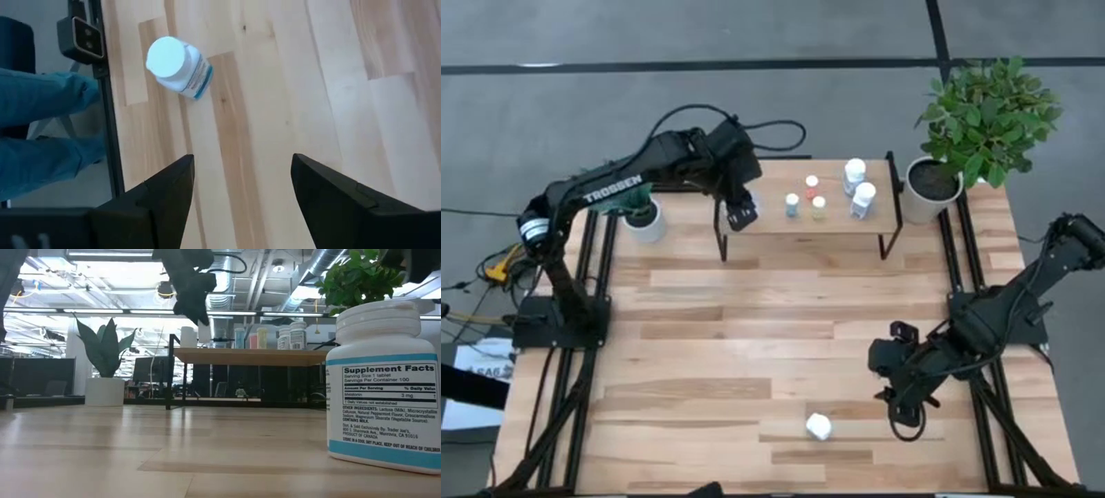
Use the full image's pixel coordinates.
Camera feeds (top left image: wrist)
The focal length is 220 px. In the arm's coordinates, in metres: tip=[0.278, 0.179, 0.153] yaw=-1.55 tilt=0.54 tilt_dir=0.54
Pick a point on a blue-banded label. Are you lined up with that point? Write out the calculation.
Blue-banded label: pixel (199, 79)
Spot straight below the gripper: (272, 155)
Gap right in the picture ~ -0.075 m
Gap up in the picture ~ 0.085 m
Picture right, in the arm's axes = (cos(yaw), sin(yaw)) = (cos(-1.55), sin(-1.55)) = (0.021, -1.000)
Picture up, in the arm's axes = (-sin(yaw), cos(yaw)) = (1.000, 0.021)
Move = gap right * picture right + gap up * picture up = -0.075 * (0.021, -1.000) + 0.085 * (1.000, 0.021) = (0.083, 0.077) m
New position = tip + move = (0.278, 0.179) + (0.083, 0.077) = (0.361, 0.256) m
Distance to move = sqrt(0.083**2 + 0.077**2) = 0.113 m
Lined up (within 0.02 m)? 0.113 >= 0.02, so no
